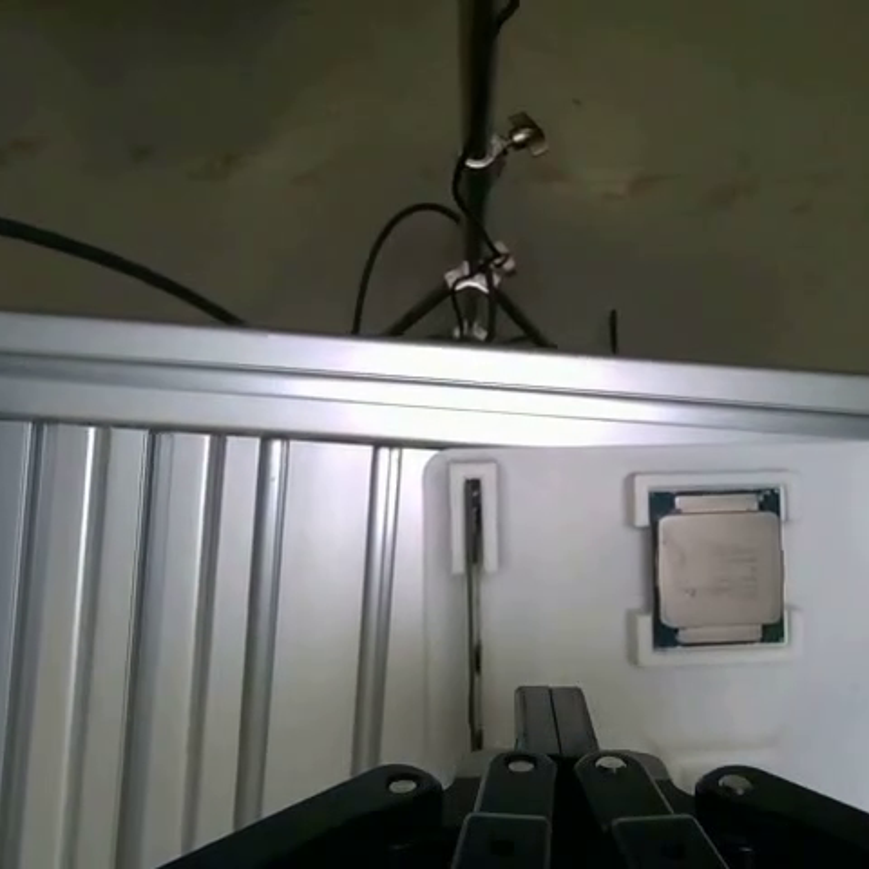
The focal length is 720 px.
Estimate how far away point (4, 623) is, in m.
0.245
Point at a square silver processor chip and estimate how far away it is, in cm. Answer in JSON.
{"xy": [719, 560], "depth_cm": 23.7}
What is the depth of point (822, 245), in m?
1.159
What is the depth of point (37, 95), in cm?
109.8
